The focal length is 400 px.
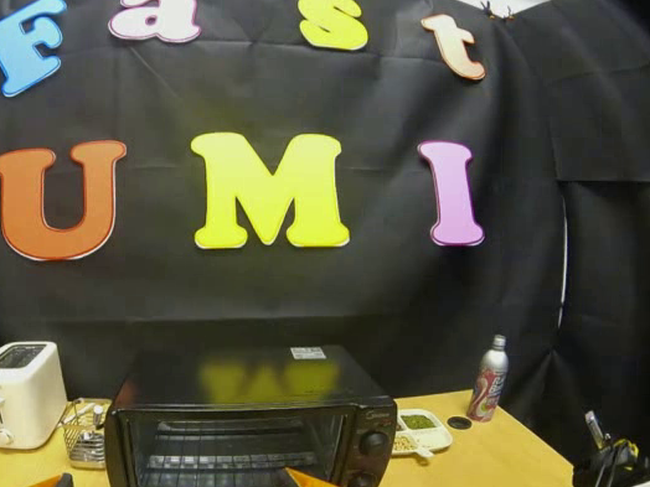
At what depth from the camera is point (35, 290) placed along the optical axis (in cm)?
63.2

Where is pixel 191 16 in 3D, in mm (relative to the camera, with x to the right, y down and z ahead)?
(-251, -663, 807)

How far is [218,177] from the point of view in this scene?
0.79 m

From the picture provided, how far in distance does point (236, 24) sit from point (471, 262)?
85.0 centimetres

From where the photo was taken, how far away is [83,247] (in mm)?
683

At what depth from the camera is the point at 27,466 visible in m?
0.35

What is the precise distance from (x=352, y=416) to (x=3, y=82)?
3.337ft

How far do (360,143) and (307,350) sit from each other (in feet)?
1.87

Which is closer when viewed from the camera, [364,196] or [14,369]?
[14,369]

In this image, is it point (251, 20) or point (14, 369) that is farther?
point (251, 20)

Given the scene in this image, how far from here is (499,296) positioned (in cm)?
95.5

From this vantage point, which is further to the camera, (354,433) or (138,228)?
(138,228)

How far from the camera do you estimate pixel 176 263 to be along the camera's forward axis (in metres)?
0.74

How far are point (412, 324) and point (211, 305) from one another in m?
0.45

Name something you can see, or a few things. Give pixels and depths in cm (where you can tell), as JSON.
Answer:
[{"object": "black electric oven", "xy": [247, 430]}, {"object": "compartment dish", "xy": [421, 430], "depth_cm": 59.1}, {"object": "wire basket", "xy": [83, 433]}, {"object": "bottle", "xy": [488, 378], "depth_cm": 64.3}, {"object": "white toaster", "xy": [17, 393], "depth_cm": 39.0}]

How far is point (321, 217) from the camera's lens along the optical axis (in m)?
0.84

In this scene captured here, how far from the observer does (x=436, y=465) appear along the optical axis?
505 millimetres

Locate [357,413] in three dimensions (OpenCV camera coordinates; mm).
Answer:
(45, 192, 377)
